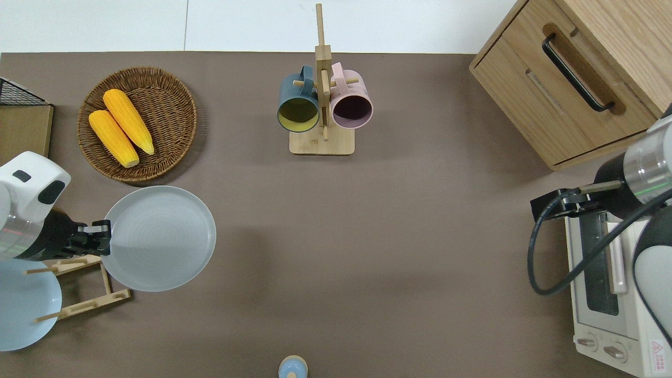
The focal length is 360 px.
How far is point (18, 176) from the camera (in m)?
0.422
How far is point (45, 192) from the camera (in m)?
0.425
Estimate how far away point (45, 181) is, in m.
0.424
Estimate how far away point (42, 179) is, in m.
0.424
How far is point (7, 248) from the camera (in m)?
0.404
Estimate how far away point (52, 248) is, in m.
0.465
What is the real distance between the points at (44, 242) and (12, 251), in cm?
3.7
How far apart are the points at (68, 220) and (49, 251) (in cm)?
4.4
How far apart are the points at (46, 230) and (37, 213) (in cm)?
3.6
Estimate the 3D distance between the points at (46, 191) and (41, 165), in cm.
3.6
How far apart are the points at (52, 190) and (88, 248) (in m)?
0.145
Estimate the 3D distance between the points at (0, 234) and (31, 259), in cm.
8.5
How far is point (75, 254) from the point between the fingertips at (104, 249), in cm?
5.4
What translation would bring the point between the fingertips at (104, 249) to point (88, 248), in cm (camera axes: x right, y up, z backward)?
1.9, 1.3, 6.6
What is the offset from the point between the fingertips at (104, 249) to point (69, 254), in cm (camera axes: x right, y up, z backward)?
-0.7, 0.4, 7.1
